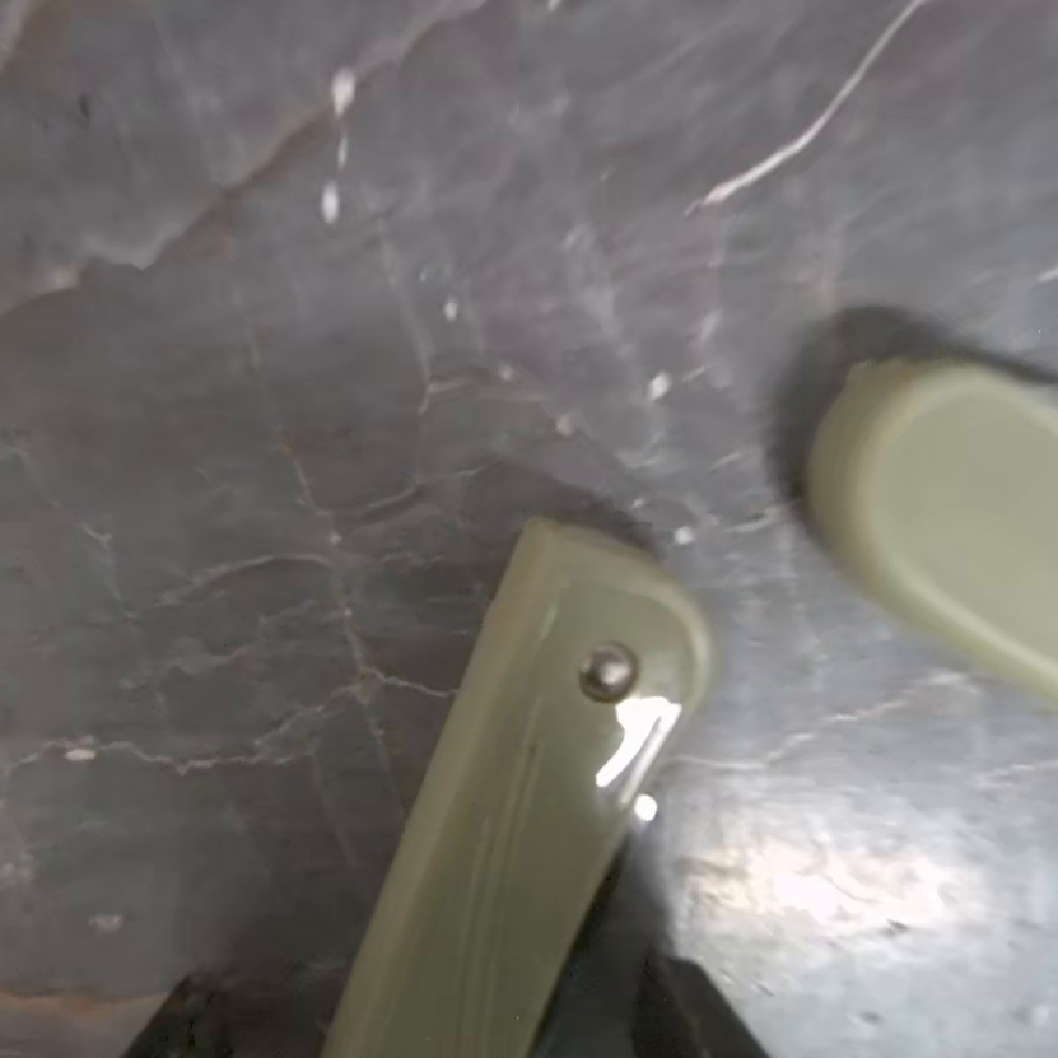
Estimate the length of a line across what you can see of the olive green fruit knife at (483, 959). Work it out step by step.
Real size ≈ 2.0 cm
Edge pixels: (372, 917), (555, 987)
Apparent size = √((555 − 372)² + (987 − 917)²) = 196 px
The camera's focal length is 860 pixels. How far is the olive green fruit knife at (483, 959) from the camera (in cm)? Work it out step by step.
Depth = focal length × real size ÷ apparent size = 860 × 2.0 ÷ 196 = 8.8 cm
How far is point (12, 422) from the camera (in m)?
0.089
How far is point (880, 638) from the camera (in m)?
0.091
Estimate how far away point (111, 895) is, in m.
0.097
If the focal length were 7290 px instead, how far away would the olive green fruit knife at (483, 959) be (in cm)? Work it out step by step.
Depth = focal length × real size ÷ apparent size = 7290 × 2.0 ÷ 196 = 74.4 cm
